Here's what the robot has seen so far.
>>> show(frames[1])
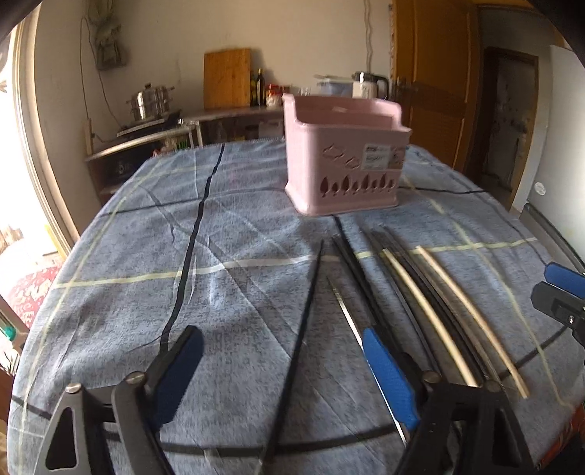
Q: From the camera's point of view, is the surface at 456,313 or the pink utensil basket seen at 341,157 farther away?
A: The pink utensil basket seen at 341,157.
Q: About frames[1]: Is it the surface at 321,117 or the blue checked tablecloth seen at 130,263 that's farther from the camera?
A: The surface at 321,117.
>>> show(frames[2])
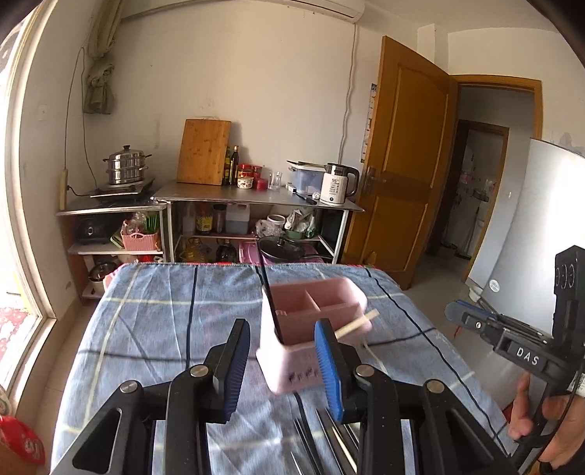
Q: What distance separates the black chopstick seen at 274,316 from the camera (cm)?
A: 28.1 cm.
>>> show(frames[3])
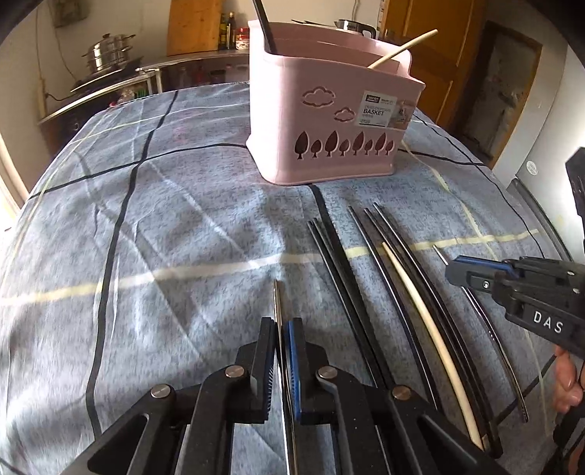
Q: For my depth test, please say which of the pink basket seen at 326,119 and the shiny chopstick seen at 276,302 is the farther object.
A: The pink basket.
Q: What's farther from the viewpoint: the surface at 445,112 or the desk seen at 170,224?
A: The surface at 445,112.
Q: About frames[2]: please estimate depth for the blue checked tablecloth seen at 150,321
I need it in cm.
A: 37.9 cm.
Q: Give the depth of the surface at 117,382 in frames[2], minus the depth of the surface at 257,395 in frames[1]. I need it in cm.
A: 11.9 cm.
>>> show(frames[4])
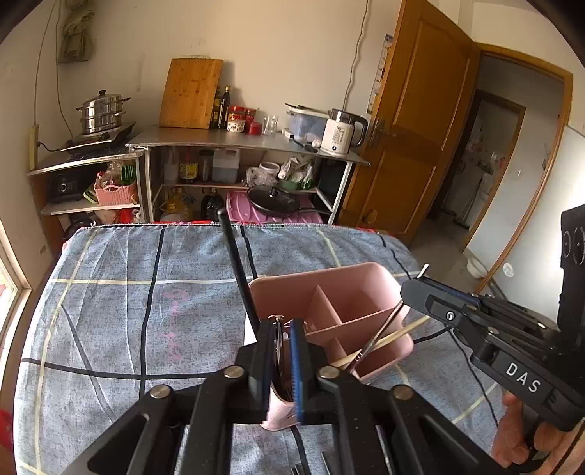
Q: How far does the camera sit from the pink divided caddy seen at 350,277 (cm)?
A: 23.1 cm.
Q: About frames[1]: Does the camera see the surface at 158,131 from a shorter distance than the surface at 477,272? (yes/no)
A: No.
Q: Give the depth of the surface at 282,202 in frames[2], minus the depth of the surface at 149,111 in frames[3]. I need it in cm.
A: 97.5 cm.
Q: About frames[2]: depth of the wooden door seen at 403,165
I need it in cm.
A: 148.5 cm.
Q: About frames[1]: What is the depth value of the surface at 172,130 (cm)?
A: 103.2 cm.
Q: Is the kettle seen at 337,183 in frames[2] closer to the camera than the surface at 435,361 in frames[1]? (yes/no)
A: No.
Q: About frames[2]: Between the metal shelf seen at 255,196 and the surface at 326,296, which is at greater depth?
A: The metal shelf seen at 255,196.
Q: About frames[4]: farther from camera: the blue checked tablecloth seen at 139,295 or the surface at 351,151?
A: The surface at 351,151.
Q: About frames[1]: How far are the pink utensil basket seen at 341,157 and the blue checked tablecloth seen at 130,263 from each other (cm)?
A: 26.1 cm.
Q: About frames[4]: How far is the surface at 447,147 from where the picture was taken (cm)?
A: 139.4 cm.
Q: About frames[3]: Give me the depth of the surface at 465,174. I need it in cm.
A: 28.0 cm.
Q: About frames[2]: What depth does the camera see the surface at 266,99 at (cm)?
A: 143.9 cm.
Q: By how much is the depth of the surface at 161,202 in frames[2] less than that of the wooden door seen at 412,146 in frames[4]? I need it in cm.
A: 22.7 cm.
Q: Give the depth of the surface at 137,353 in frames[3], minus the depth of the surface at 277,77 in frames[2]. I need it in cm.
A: -129.1 cm.
